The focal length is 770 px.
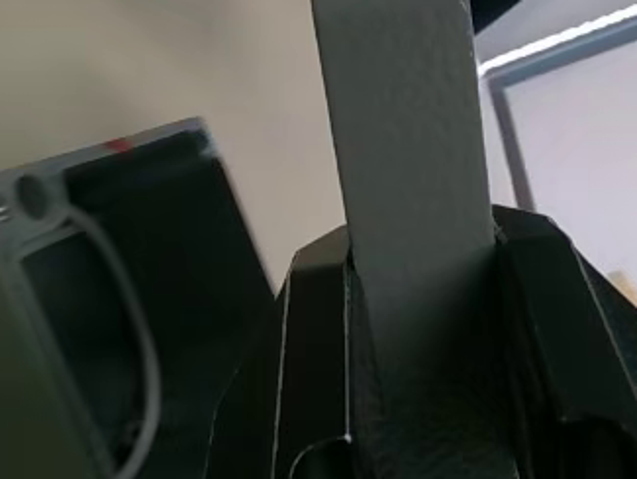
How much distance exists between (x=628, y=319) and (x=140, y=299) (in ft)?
0.40

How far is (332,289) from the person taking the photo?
8.3 cm

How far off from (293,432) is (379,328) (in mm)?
24

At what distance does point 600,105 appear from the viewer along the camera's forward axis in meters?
1.07

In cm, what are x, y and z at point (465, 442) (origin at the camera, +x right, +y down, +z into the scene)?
(1.7, 2.3, 8.9)

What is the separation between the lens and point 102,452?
114 millimetres

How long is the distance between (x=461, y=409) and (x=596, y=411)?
27mm

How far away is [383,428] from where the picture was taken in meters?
0.09

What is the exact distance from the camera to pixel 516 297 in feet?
0.25

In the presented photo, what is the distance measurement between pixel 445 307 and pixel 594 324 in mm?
19

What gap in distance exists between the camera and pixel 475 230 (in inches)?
3.32

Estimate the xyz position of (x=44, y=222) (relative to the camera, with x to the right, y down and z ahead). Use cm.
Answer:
(-4.1, -0.3, 11.4)

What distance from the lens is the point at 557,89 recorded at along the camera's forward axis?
1.10 meters

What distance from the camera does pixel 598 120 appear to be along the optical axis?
1.06 meters

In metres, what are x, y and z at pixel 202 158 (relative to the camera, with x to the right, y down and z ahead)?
(-0.025, -0.018, 0.166)

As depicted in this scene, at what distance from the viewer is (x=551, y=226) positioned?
8.7 cm
